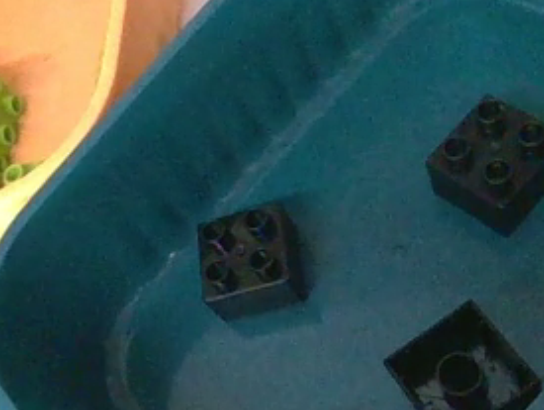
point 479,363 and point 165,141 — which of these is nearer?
point 479,363

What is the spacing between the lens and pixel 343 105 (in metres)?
0.30

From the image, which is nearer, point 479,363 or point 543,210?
point 479,363

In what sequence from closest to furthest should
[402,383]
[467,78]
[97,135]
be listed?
1. [402,383]
2. [97,135]
3. [467,78]

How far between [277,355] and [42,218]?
9.1 centimetres

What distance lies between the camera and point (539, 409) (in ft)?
0.55

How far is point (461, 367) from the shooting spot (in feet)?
0.73

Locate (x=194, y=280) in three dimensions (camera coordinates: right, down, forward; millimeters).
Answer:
(-29, 28, 287)

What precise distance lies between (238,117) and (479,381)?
0.423 ft

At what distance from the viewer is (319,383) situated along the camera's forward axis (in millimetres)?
253

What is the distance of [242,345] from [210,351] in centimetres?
1.2

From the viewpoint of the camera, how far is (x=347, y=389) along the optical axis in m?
0.25

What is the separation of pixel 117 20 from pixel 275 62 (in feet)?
0.19

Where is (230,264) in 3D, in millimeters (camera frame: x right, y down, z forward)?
(-14, 21, 264)

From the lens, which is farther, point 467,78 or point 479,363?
point 467,78

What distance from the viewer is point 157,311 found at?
285 mm

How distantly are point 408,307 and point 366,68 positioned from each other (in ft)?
0.33

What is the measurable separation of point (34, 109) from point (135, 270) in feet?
0.40

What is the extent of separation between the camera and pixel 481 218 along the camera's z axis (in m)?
0.26

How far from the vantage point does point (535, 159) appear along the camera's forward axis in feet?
0.81

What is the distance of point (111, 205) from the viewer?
0.27 meters

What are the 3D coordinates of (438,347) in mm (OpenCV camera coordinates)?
(49, 42, 229)

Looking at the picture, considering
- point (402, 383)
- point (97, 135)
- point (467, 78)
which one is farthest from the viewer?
point (467, 78)
